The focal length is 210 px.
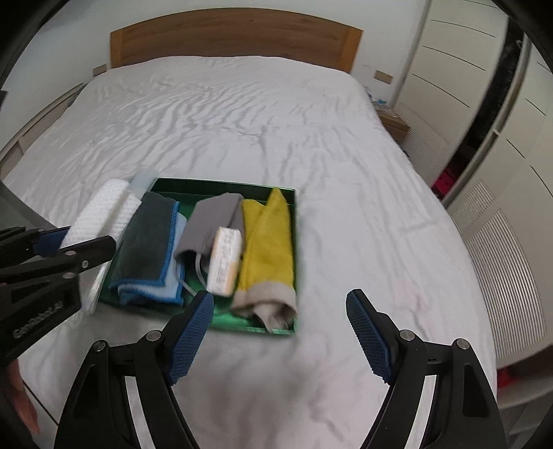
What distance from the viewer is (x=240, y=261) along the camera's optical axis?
192 mm

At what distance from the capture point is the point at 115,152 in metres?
0.321

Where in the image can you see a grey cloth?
(211, 221)

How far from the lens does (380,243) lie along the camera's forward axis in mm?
280

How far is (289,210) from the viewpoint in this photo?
27.8 cm

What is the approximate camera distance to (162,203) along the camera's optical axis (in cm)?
21.6

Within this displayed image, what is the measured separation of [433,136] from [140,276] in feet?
4.684

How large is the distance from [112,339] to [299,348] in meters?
0.189

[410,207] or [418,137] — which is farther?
[418,137]

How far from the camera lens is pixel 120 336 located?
150 mm

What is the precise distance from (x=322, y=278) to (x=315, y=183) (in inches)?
6.61

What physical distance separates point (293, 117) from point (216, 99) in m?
0.250

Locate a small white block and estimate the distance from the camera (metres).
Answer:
[225,263], 0.178 metres

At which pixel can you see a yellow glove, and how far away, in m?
(266, 242), 0.202 m

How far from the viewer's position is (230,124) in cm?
43.1

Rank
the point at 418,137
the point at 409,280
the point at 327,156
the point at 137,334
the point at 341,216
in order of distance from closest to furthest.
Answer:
1. the point at 137,334
2. the point at 409,280
3. the point at 341,216
4. the point at 327,156
5. the point at 418,137

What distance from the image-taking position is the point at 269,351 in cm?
17.6

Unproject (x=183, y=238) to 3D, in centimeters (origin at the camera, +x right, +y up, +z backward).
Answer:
(-9.7, -0.5, -19.7)

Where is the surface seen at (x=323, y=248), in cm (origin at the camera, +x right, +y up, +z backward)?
(5.0, -1.8, -25.9)

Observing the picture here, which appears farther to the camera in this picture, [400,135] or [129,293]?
[400,135]

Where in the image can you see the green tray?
(292,242)

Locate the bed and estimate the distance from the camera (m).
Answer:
(242, 121), 0.448 m
